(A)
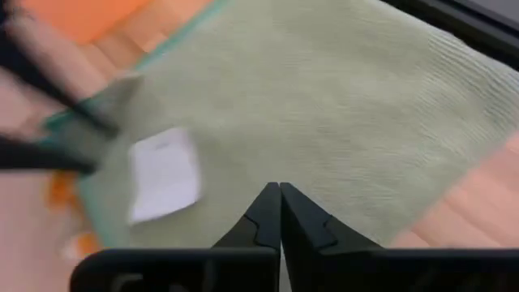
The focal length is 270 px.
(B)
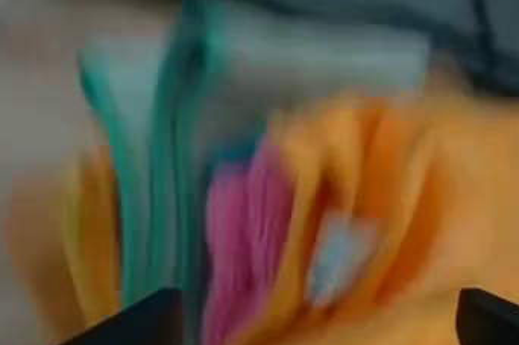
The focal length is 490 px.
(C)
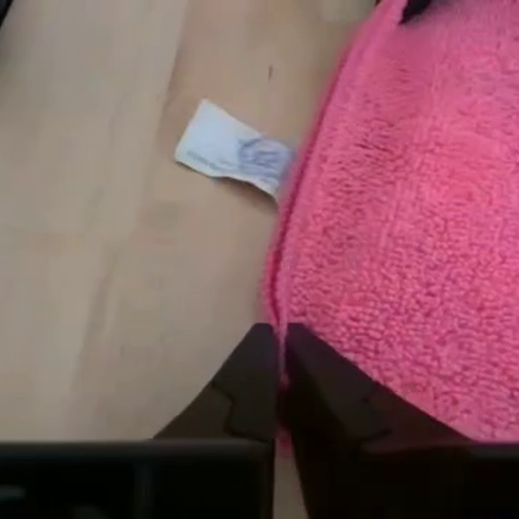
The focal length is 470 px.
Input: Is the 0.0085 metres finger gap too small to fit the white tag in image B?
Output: Yes
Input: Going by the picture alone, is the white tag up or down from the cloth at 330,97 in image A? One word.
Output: Down
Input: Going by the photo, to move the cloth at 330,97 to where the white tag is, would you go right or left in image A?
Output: Left
